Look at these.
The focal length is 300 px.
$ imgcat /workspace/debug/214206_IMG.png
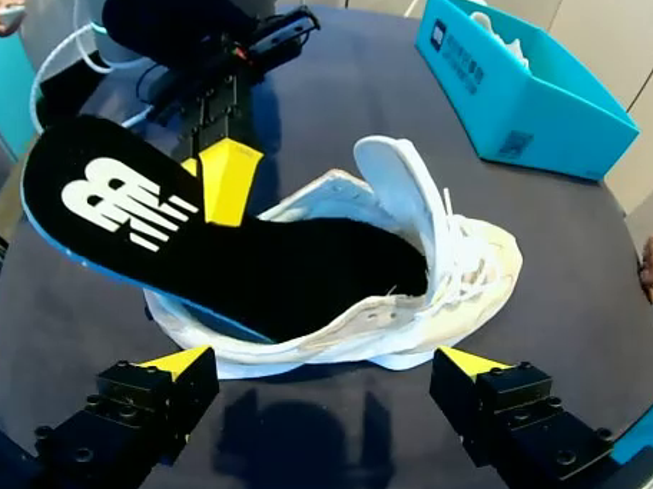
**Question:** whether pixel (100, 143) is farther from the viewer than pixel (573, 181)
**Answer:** no

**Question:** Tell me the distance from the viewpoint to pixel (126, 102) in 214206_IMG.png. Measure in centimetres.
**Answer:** 37.2 cm

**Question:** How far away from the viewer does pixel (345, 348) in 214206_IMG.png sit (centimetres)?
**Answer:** 16.0 cm

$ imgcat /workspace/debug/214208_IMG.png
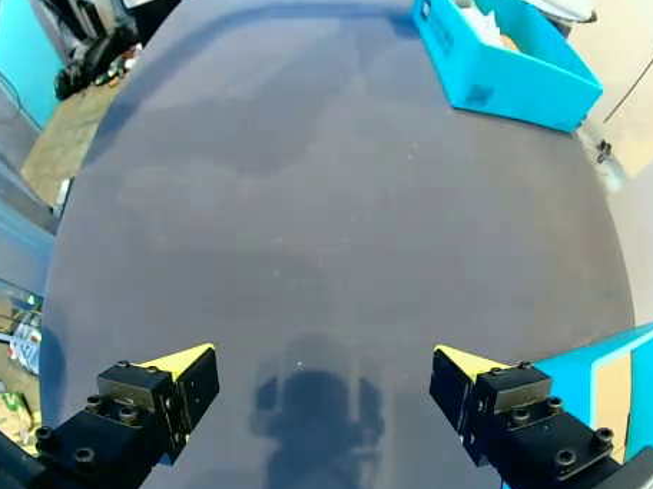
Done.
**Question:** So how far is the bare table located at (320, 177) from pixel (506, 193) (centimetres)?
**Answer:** 27.1 cm

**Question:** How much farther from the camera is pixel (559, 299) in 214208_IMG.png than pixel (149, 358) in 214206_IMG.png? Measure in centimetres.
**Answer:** 11.5 cm

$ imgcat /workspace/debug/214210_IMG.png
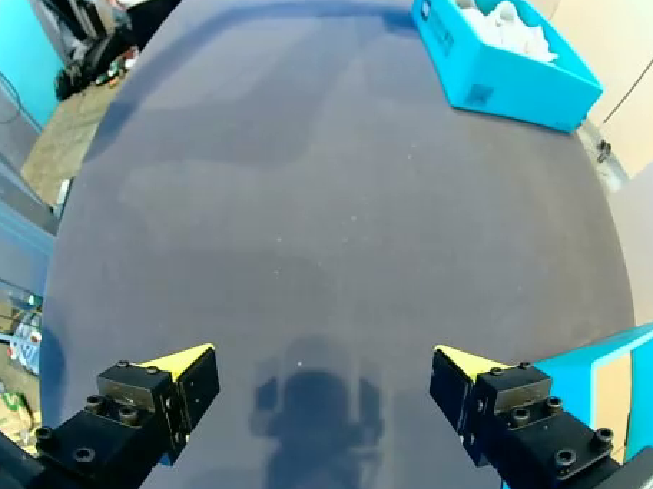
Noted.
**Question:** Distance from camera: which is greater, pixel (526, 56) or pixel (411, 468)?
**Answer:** pixel (526, 56)

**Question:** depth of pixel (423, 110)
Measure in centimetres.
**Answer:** 43.1 cm

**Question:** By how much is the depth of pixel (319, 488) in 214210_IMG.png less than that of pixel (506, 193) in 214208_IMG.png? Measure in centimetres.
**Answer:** 13.5 cm

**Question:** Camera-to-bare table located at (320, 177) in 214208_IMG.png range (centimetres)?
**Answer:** 37.9 cm

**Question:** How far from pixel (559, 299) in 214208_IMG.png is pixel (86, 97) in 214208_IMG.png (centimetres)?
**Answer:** 273.0 cm

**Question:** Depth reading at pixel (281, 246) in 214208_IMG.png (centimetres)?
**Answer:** 34.4 cm

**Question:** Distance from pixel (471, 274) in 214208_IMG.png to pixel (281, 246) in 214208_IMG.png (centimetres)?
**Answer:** 23.1 cm

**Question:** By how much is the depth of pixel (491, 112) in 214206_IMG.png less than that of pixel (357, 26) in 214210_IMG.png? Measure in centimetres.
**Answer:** 21.3 cm

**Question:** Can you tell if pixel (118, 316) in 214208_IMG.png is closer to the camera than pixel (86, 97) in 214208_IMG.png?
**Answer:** yes

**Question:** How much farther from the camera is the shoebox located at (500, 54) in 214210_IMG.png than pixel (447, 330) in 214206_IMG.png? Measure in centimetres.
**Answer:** 12.6 cm

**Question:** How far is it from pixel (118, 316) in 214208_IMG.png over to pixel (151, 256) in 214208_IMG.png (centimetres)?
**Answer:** 9.0 cm

